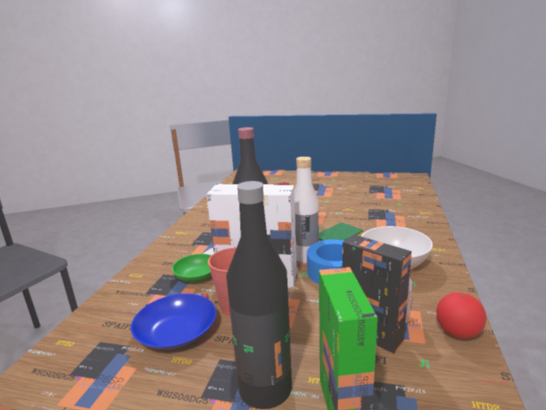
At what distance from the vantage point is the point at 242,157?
78.4cm

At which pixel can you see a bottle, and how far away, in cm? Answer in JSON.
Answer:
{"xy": [259, 308], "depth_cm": 45.6}

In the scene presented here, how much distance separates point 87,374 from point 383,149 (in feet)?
3.862

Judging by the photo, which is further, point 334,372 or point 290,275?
point 290,275

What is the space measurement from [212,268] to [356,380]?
318mm

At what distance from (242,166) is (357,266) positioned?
32.4 cm

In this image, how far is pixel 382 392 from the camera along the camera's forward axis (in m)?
0.530

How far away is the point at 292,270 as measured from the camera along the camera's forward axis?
76.3 cm

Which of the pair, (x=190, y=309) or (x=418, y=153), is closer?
(x=190, y=309)

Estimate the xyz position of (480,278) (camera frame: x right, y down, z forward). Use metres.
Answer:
(1.148, 0.408, 2.135)

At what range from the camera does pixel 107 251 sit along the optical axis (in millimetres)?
2669

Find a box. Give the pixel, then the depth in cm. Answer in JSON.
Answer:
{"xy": [346, 342], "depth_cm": 40.4}

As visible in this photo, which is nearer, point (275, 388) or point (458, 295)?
point (275, 388)

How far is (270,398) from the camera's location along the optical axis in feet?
1.669

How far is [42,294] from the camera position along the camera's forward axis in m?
2.217

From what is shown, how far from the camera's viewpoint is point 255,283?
0.447 metres

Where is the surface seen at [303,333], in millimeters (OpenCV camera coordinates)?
(52, 215, 649)

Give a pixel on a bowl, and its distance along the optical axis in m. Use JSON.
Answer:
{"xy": [173, 321], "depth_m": 0.691}

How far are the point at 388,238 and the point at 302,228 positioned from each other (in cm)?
21.1

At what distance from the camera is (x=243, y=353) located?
488mm
